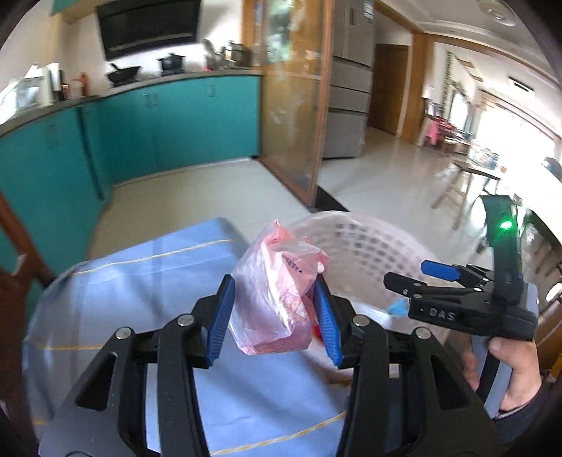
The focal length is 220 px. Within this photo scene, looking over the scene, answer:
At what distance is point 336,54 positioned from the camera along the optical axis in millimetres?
1305

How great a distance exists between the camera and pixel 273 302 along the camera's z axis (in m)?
0.099

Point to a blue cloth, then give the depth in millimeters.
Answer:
(148, 288), 271 millimeters

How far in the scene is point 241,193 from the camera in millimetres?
1372

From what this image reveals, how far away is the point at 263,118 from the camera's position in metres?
1.580

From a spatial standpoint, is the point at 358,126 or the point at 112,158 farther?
the point at 358,126

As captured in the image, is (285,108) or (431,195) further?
(431,195)

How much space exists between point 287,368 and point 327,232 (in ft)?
0.745

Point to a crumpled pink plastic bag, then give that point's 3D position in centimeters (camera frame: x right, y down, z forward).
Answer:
(278, 288), at (0.3, 3.0, 9.9)

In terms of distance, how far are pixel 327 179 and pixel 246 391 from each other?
1.611m

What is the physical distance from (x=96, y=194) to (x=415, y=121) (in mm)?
4687

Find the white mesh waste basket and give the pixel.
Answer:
[355,243]

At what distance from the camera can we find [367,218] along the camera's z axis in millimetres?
351

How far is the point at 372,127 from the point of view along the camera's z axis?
387.0cm

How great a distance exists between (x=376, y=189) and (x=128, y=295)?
170.1cm

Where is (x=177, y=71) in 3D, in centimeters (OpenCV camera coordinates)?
(-75.7, -123.7, 127.3)

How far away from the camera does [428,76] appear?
244.3 cm

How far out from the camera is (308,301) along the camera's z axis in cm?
10.5

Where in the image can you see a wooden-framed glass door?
[292, 105]

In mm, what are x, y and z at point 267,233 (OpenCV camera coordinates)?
(-3, 4, 127)

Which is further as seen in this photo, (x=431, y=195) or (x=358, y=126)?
(x=358, y=126)
